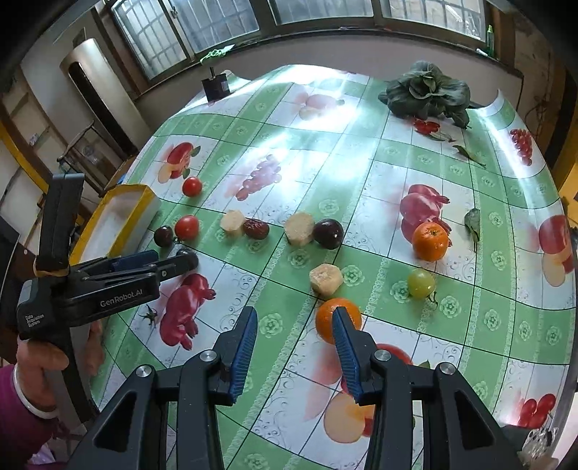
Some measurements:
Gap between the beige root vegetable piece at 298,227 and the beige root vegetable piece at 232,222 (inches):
2.0
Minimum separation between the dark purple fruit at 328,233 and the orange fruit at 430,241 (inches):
2.6
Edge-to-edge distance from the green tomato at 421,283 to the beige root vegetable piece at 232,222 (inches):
6.9
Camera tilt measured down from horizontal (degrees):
54
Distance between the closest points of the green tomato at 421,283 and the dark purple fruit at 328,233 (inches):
2.7
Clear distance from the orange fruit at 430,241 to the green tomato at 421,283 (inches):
0.5
